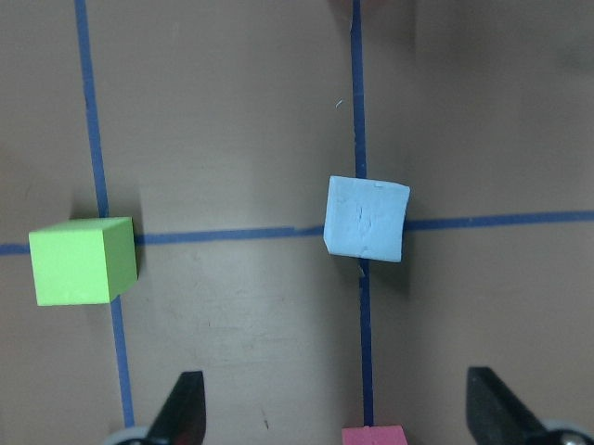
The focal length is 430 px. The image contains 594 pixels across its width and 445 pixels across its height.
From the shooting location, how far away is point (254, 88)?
1.257 feet

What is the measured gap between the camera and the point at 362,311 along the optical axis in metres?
0.415

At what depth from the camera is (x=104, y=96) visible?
385 mm

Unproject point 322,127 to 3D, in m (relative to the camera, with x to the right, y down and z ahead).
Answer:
(0.021, -0.087, 0.388)

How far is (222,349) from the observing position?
1.382 feet

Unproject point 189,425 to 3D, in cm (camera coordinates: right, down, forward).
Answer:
(-3.2, 5.9, 12.7)

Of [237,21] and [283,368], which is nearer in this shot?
[237,21]

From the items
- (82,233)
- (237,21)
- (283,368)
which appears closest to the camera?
(82,233)

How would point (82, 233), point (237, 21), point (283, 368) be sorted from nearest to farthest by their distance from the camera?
point (82, 233), point (237, 21), point (283, 368)

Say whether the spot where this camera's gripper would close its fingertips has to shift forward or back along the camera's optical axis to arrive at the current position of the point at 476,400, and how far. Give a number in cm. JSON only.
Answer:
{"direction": "back", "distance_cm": 2.4}

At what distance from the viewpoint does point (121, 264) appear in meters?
0.374

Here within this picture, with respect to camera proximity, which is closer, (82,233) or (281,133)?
(82,233)

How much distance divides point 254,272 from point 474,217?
0.696 ft

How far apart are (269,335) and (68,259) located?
7.50 inches

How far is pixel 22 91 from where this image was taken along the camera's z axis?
384 millimetres

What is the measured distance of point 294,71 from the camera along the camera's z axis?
38.1cm

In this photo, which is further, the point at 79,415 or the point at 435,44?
the point at 79,415

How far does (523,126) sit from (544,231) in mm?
100

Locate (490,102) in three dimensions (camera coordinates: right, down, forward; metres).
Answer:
(0.171, -0.109, 0.384)

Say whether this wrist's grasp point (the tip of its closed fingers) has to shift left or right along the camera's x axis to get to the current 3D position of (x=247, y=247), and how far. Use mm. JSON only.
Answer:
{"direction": "left", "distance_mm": 62}

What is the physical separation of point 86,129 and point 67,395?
26.4 cm

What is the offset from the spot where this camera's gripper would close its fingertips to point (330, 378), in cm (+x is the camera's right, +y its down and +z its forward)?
(1.9, 9.5, 26.5)

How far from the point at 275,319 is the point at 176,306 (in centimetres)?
9.6

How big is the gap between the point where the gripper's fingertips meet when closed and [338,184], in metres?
0.202

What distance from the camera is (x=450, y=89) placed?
1.255 feet

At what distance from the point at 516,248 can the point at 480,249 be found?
0.034 meters

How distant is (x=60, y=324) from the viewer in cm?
41.8
